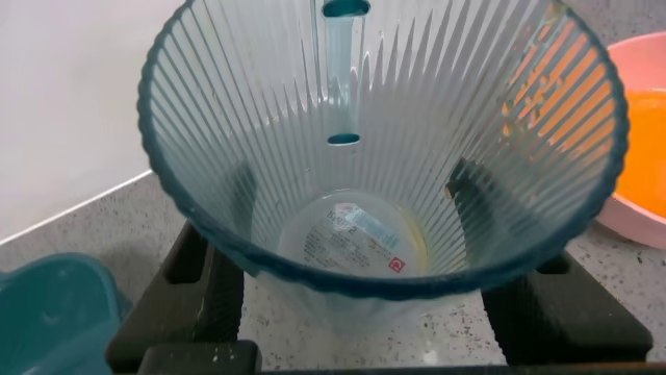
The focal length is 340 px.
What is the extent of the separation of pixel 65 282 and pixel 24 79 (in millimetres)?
162

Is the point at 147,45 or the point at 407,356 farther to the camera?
the point at 147,45

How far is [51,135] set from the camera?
0.30 meters

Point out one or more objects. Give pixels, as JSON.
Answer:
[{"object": "cup", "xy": [384, 146]}]

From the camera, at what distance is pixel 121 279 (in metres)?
0.31

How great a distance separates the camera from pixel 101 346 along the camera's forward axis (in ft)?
0.90

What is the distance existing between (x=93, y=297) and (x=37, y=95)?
17.1cm

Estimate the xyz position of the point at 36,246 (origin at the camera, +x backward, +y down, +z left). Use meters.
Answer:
(-0.359, 0.065, 0.313)

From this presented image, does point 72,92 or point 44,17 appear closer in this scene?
point 44,17

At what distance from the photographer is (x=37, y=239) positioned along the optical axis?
1.194 feet

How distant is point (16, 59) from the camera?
25.0 centimetres

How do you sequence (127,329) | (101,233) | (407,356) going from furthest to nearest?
(101,233)
(407,356)
(127,329)

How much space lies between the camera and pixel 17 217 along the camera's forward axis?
1.165ft

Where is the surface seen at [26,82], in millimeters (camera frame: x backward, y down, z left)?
(-264, -82, 238)

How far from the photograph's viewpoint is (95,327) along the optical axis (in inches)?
10.89

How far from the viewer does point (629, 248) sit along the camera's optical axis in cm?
22.4

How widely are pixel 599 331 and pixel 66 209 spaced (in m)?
0.46

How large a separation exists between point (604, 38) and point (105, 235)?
1.712ft
